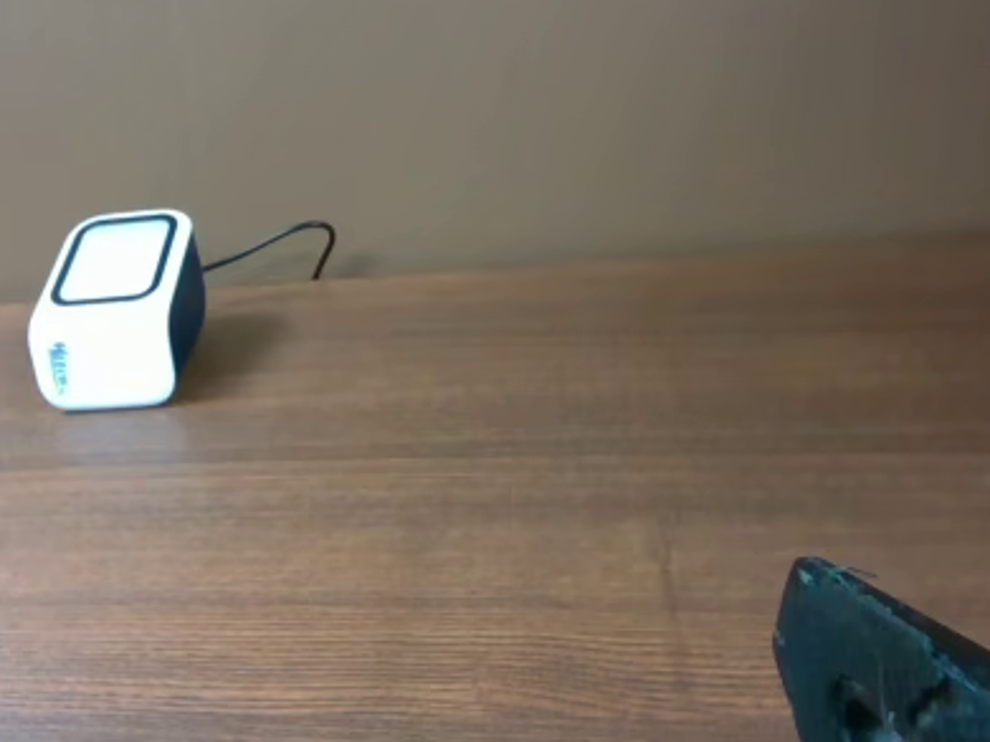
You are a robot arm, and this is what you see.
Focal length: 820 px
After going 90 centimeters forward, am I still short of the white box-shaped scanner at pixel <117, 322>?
no
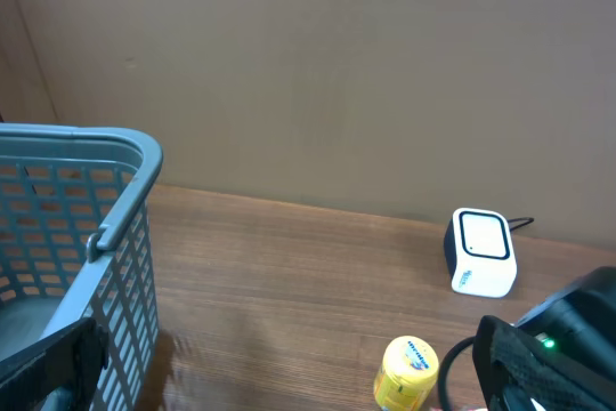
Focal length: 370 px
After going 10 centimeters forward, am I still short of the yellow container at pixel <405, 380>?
yes
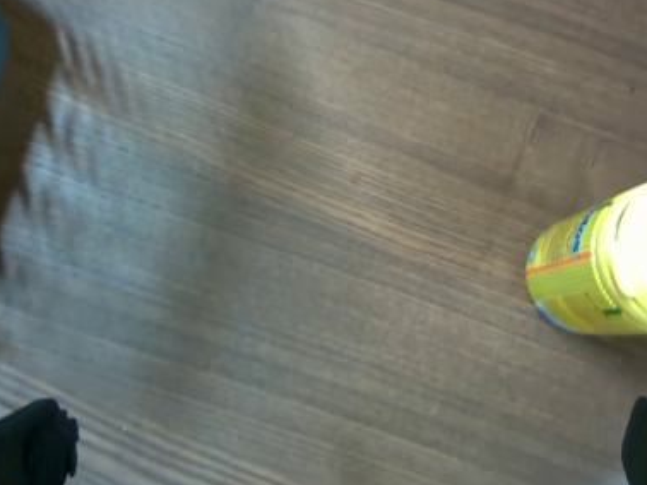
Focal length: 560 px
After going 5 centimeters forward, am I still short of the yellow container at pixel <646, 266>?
yes
